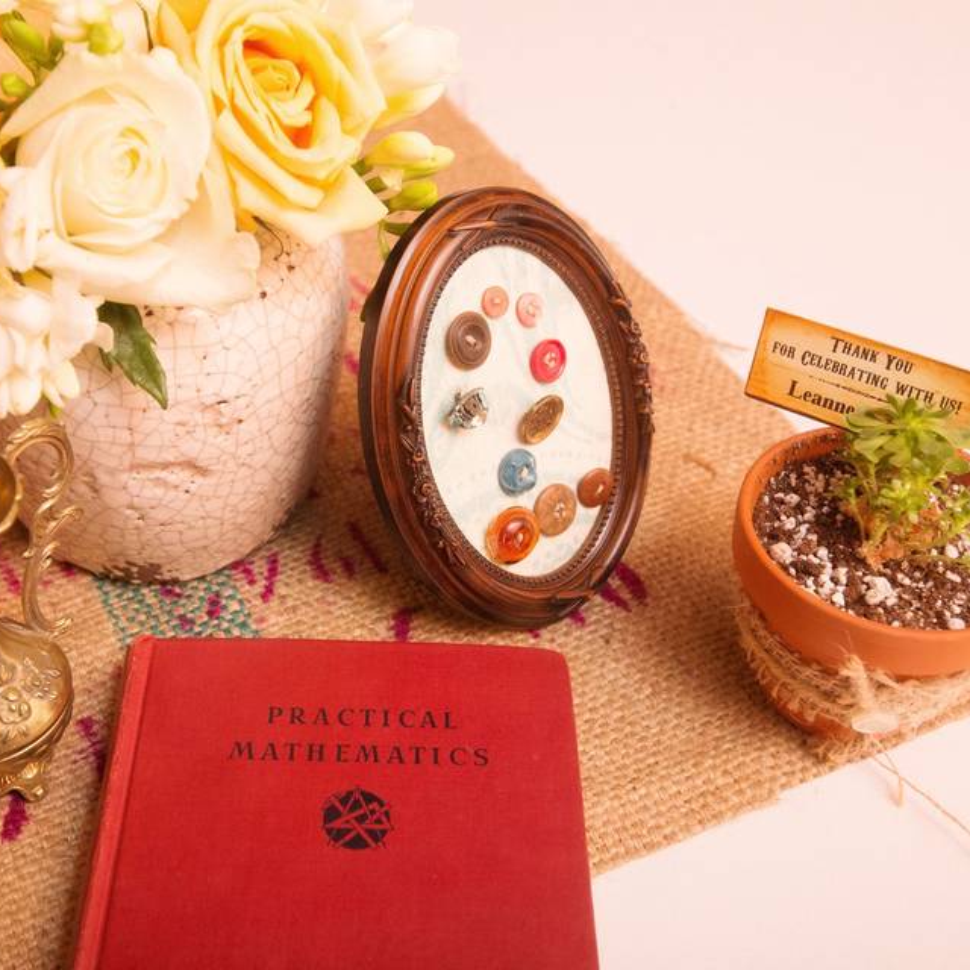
Q: How long is the oval wooden frame?
A: 132 mm.
Q: Determine the physical width of the oval wooden frame.
A: 88 mm.
Q: What's the distance between the oval wooden frame at (x=405, y=416) and the white crackled ceramic vase at (x=203, y=428)?
A: 60 mm.
